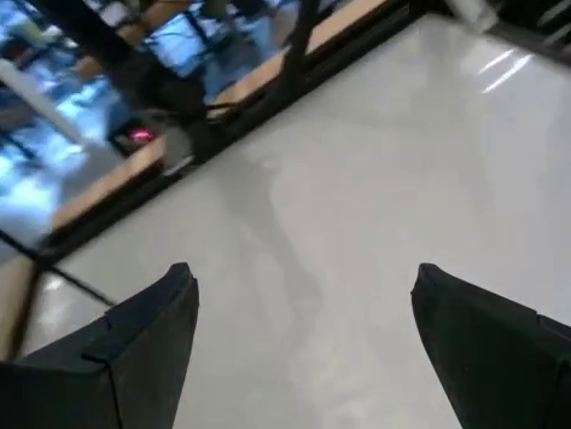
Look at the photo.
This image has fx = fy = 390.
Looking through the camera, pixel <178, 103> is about 52.5 centimetres away.
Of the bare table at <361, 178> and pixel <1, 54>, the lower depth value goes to the bare table at <361, 178>.
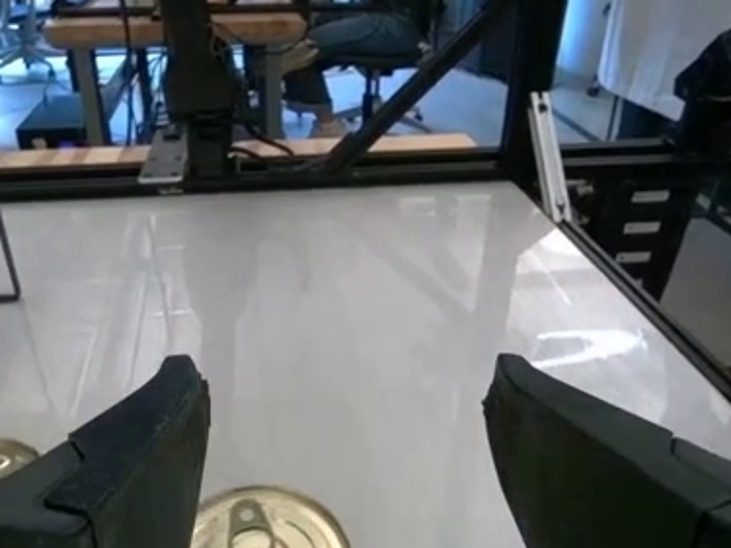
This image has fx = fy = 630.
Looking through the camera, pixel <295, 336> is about 49.1 centimetres away.
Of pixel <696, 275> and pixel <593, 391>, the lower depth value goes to pixel <593, 391>.
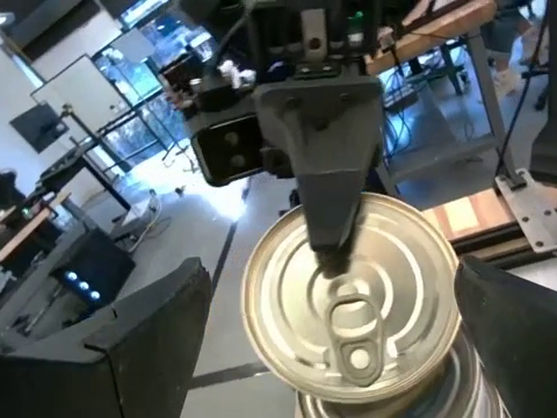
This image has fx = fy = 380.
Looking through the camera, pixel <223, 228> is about 295.1 centimetres away.
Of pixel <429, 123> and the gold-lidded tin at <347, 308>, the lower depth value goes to the gold-lidded tin at <347, 308>.
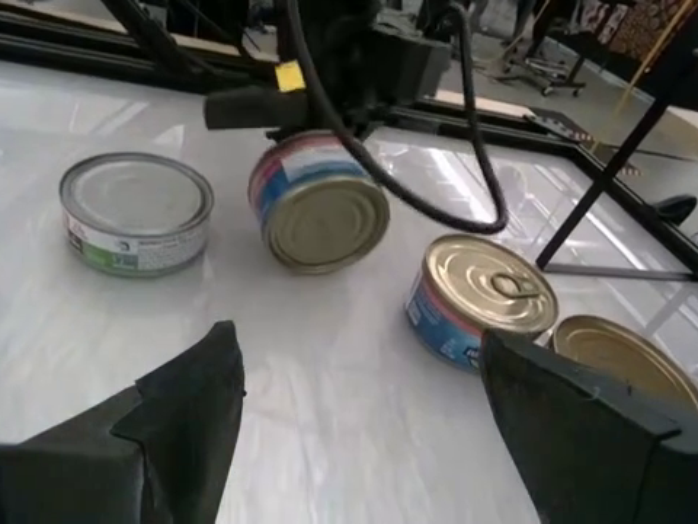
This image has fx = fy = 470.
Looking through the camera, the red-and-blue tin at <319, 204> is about 27.1 centimetres away.
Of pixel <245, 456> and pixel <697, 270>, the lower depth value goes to pixel <245, 456>.
